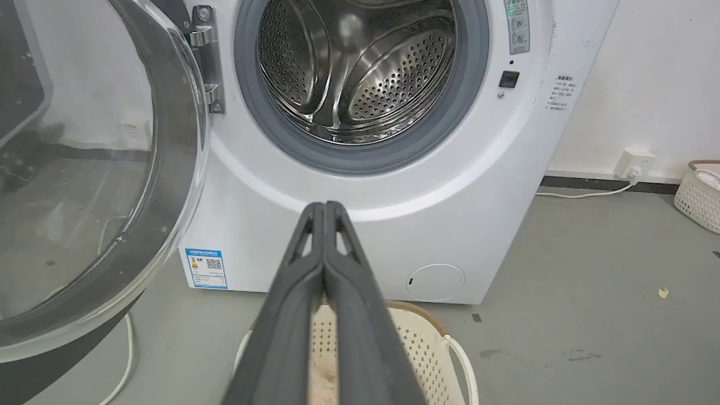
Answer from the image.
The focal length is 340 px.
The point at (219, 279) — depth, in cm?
Around 65.5 centimeters.
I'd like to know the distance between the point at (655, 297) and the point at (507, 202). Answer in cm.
Around 58.6 centimeters.
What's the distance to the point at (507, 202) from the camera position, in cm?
Around 57.1 centimeters.
